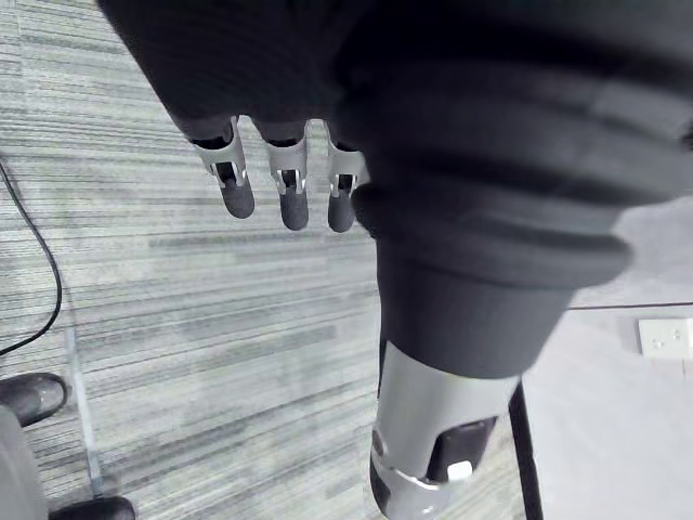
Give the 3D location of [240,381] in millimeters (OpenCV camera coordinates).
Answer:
(-213, 206, 608)

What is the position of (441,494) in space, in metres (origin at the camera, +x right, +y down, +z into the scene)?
(0.022, 0.056, 0.082)

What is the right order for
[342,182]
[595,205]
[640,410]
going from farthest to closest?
[640,410], [342,182], [595,205]

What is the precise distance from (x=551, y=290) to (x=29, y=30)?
2.578 ft

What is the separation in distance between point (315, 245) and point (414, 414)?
67.0 centimetres

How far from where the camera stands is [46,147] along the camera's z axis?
48.7 centimetres

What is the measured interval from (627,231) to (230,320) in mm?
897

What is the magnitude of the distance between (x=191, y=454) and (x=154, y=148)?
530mm

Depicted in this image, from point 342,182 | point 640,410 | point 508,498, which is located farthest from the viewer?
point 508,498

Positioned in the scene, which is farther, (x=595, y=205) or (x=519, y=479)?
(x=519, y=479)

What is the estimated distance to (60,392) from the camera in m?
0.470

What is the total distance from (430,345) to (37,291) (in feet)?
2.044

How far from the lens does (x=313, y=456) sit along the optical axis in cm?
67.0

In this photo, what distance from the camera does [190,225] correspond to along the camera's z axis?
0.587 m

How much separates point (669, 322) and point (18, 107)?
1.266 m

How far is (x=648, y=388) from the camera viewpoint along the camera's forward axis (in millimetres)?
750

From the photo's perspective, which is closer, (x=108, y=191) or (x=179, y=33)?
(x=179, y=33)

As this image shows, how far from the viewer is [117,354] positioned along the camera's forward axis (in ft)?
1.682

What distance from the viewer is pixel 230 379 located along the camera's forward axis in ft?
1.960

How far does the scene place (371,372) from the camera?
771mm

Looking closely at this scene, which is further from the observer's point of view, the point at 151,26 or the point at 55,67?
the point at 55,67

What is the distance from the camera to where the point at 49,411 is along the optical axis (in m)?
0.458

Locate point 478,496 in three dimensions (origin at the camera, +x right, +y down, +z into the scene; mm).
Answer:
(352, 646, 933)
